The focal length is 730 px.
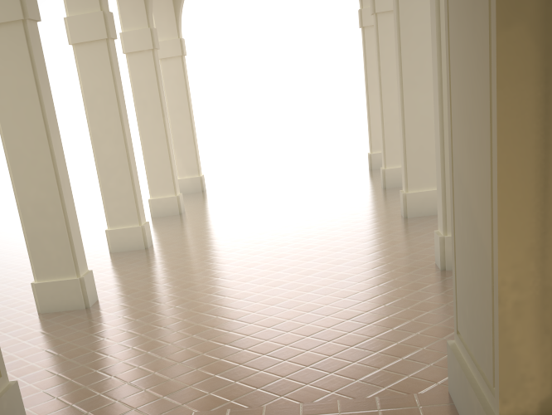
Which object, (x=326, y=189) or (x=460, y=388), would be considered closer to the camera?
(x=460, y=388)

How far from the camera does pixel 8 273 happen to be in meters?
12.7

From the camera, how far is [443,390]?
18.6 feet

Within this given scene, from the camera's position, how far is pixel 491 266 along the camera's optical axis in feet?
13.7

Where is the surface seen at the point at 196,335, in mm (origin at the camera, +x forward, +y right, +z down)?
(7818, -859, 1375)

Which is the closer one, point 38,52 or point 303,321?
point 303,321

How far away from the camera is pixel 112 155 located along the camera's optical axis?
13.1 meters

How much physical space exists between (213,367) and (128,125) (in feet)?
24.6

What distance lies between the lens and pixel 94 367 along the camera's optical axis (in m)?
7.17

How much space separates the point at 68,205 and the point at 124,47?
787cm

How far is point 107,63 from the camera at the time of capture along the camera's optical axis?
12.9 m

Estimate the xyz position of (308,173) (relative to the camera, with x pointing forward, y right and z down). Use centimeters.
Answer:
(2174, 93, -92)

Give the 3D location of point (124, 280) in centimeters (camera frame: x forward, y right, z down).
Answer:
(1094, -229, 108)

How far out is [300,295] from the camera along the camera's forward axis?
896 cm

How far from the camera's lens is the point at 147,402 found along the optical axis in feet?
20.0

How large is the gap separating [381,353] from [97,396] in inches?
104

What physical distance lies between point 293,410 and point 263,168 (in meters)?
19.6

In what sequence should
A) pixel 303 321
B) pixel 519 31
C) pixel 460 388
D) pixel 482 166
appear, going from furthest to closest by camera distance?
pixel 303 321 > pixel 460 388 > pixel 482 166 > pixel 519 31

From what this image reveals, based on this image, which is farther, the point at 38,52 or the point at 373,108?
the point at 373,108

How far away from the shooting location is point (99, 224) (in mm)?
17221

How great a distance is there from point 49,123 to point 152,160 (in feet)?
25.2

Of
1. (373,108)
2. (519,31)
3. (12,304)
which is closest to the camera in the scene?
(519,31)

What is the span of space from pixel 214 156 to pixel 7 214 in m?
12.9
